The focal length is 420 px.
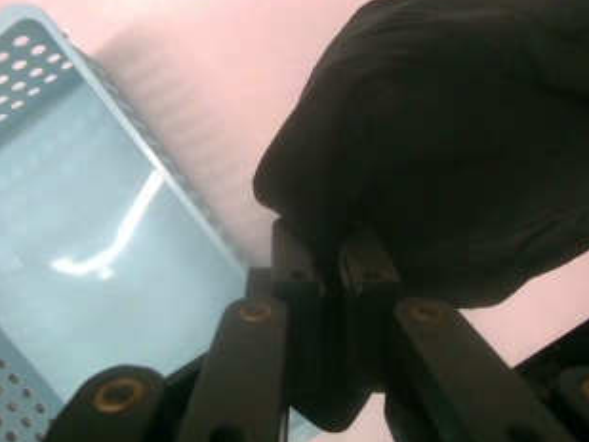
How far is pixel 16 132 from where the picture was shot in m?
0.29

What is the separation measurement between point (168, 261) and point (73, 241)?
73mm

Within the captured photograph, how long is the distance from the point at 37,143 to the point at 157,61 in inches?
4.20

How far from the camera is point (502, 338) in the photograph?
343mm

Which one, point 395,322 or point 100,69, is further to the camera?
point 100,69

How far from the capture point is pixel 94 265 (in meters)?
0.31

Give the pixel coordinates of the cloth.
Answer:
(487, 153)

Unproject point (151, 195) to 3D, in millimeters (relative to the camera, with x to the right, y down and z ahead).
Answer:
(-107, -19, 304)

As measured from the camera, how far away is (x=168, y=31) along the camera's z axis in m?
0.29

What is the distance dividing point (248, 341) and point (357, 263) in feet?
0.11

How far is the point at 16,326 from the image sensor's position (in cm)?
31.1

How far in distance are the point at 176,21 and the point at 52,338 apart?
0.845 ft

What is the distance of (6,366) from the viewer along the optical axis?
0.971 ft

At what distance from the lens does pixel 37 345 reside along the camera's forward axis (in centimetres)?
31.4

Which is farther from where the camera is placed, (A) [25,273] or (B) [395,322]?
(A) [25,273]

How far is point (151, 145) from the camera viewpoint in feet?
0.86

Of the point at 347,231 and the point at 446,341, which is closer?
the point at 446,341

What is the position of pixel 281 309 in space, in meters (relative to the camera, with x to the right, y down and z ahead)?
(-0.002, 0.016, 0.075)
